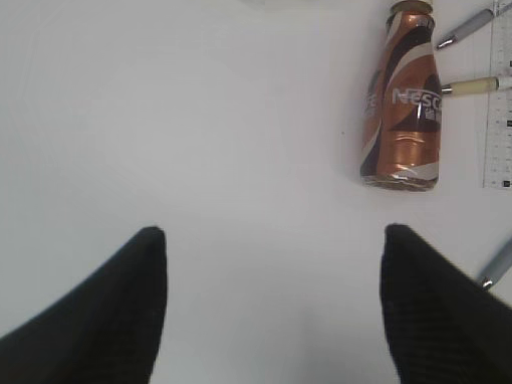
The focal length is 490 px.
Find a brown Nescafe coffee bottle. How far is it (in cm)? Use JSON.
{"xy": [402, 133], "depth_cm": 35.5}
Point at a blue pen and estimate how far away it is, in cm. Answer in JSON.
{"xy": [489, 275], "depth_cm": 38.5}
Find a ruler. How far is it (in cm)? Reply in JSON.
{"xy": [502, 155], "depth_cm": 40.8}
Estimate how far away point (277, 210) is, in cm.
39.9
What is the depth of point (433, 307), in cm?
8.9
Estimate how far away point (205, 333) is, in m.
0.381
